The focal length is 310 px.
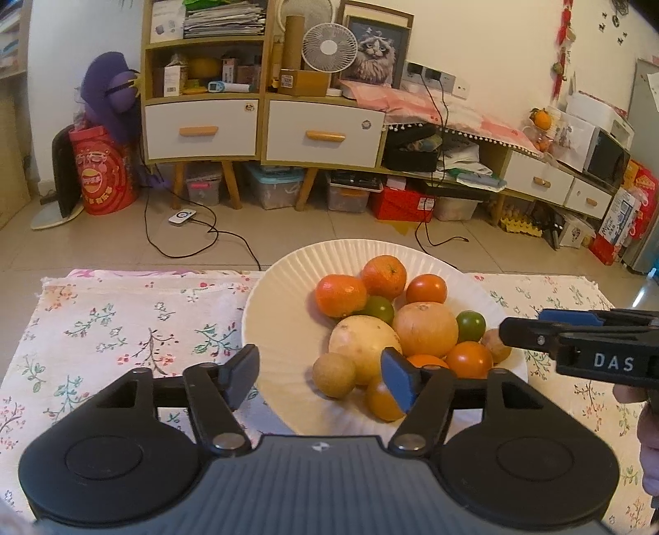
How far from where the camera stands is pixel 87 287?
0.239 meters

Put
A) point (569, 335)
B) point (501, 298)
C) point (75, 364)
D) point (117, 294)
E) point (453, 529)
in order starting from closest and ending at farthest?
point (453, 529)
point (569, 335)
point (75, 364)
point (117, 294)
point (501, 298)

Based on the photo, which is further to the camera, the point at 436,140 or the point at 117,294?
the point at 436,140

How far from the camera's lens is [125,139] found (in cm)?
83.4

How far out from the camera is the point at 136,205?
100.2 centimetres

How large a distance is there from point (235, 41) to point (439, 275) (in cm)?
90.4

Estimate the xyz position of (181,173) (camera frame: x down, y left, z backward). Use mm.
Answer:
(-370, 473, -927)

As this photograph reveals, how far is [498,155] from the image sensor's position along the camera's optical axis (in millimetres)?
994

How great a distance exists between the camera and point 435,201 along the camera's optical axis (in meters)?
1.139

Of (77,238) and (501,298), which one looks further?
(77,238)

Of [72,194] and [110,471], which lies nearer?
[110,471]

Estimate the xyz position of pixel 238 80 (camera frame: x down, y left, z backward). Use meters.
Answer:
(-0.665, 0.269, -0.832)

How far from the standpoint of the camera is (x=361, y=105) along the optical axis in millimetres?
832

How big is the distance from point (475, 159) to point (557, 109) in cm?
73.3

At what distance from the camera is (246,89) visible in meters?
0.772

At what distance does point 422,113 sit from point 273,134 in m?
0.492

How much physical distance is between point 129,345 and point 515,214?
161.0cm

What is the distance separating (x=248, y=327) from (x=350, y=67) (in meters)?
1.134

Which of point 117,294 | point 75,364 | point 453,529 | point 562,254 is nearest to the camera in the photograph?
point 453,529

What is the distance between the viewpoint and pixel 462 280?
264mm

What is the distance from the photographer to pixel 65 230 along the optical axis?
84.6 cm

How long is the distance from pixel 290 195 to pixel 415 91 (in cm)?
66.3

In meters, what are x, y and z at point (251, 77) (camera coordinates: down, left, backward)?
(-0.660, 0.221, -0.818)
